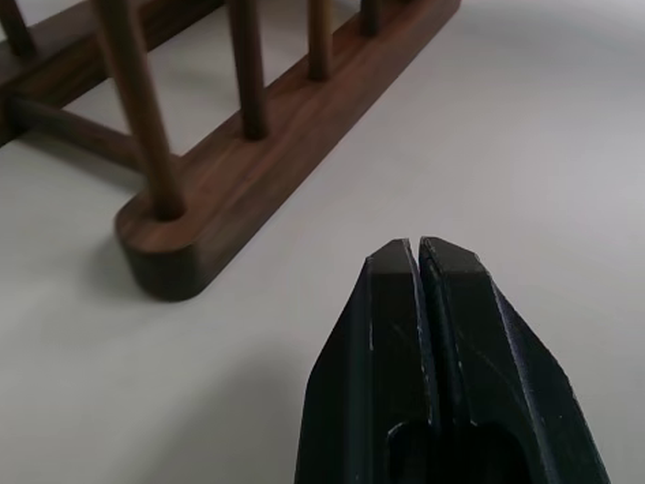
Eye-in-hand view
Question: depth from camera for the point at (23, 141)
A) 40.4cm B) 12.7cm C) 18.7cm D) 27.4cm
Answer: C

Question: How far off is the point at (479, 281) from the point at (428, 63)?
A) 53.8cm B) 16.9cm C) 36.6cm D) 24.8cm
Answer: B

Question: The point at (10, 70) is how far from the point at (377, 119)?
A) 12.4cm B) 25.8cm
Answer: A

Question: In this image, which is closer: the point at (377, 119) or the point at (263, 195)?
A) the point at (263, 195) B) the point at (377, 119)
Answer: A

